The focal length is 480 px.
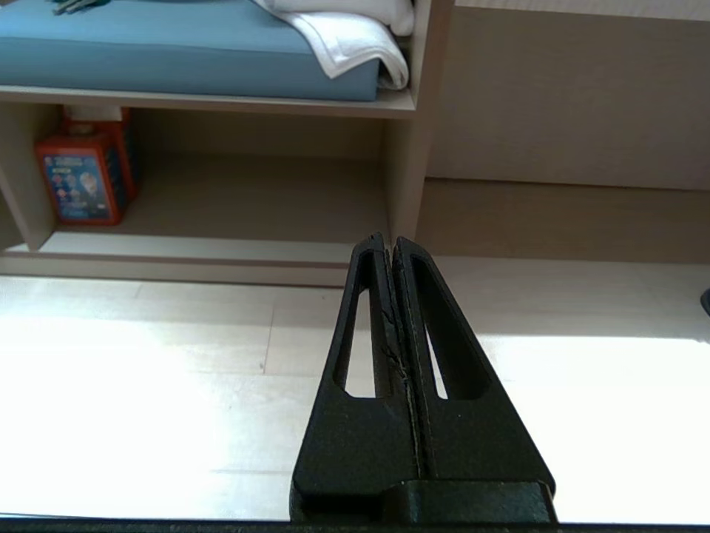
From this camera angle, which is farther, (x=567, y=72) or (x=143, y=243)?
(x=567, y=72)

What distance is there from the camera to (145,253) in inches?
41.18

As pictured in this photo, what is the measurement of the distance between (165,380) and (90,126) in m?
0.606

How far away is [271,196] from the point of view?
49.00 inches

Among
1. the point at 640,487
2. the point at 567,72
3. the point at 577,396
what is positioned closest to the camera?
the point at 640,487

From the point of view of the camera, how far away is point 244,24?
856 mm

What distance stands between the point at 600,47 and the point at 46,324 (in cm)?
150.2

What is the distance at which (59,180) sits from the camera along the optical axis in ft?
3.386

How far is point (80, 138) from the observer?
1.028 m

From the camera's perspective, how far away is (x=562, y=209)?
141.3cm

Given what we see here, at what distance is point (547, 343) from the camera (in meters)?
1.009

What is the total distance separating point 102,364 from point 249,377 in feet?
0.926

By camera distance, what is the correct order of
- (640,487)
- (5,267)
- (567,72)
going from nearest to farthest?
(640,487) → (5,267) → (567,72)

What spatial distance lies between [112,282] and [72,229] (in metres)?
0.164

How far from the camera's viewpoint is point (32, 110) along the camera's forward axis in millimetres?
979

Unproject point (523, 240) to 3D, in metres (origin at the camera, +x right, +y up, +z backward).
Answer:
(0.456, 0.069, -1.286)

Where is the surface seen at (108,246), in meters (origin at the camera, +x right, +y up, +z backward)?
(-0.548, 0.045, -1.057)

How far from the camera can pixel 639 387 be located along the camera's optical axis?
933 mm

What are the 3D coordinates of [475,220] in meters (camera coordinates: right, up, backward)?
(0.342, 0.131, -1.349)

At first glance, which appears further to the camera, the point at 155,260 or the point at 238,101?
the point at 155,260

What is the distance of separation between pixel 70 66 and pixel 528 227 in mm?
1129

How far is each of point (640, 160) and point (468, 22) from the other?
0.702 metres

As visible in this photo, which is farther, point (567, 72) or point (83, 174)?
point (567, 72)
